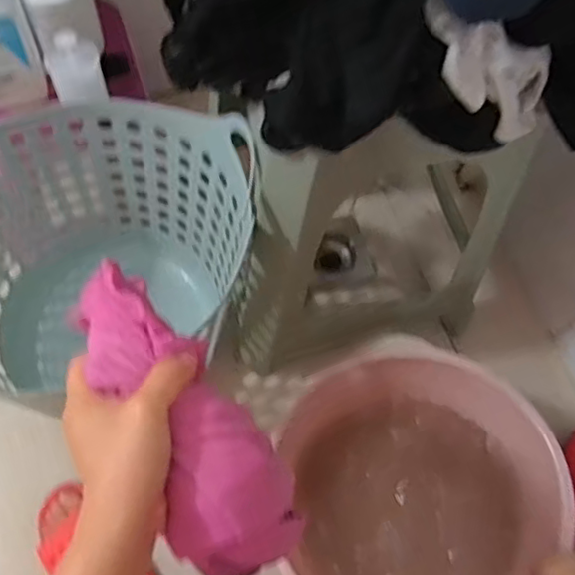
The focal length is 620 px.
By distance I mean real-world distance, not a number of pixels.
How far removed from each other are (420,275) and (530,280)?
174mm

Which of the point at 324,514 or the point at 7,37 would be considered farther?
the point at 324,514

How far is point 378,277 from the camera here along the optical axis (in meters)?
1.065

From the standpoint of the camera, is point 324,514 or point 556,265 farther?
point 556,265

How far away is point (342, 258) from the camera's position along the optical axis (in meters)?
1.096

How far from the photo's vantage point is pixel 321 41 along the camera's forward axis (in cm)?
46.4

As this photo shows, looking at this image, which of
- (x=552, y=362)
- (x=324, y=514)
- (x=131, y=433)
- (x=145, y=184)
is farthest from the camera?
(x=552, y=362)

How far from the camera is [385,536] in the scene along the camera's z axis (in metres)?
0.817

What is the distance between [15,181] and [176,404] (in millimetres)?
587

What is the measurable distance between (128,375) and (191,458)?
6.8cm

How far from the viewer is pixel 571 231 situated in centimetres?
92.9

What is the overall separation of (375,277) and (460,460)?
1.123ft

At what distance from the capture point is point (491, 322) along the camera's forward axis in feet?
3.669

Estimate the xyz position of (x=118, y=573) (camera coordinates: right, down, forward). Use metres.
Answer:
(-0.092, 0.155, 0.330)

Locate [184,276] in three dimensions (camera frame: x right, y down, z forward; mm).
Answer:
(-167, -18, 1008)

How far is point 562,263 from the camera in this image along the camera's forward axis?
965mm

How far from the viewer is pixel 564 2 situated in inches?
18.14

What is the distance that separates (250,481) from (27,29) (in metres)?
0.657

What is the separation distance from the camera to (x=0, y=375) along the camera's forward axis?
0.834 metres

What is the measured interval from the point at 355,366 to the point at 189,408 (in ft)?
1.705

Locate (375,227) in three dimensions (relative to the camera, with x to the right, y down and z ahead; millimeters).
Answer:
(155, -106, 1120)

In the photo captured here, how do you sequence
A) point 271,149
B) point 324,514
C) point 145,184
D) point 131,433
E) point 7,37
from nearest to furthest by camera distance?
point 131,433
point 271,149
point 7,37
point 324,514
point 145,184

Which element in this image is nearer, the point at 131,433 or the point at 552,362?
the point at 131,433
